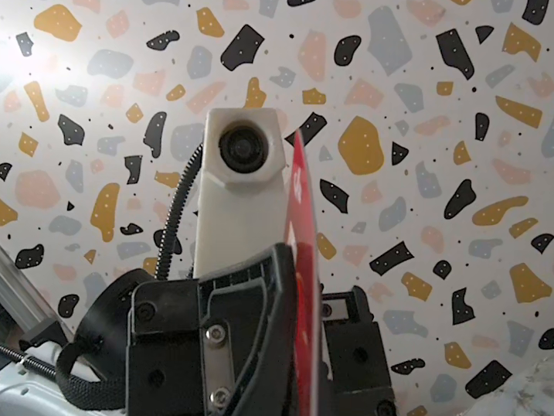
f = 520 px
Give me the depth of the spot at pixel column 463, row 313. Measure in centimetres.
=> Around 64.4cm.
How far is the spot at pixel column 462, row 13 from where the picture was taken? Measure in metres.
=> Its depth is about 0.595m.
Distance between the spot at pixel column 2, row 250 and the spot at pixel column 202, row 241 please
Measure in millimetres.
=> About 629mm.
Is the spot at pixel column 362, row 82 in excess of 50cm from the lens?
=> yep
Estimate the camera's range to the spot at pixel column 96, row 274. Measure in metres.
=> Somewhere near 0.735m.
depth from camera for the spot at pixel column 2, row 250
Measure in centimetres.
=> About 75.0cm.
